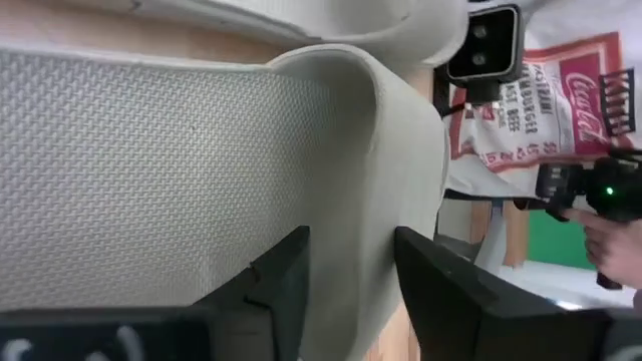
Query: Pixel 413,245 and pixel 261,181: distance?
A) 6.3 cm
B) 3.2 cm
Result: A
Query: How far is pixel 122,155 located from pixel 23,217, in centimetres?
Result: 2.6 cm
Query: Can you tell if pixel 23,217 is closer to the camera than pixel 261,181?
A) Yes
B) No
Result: A
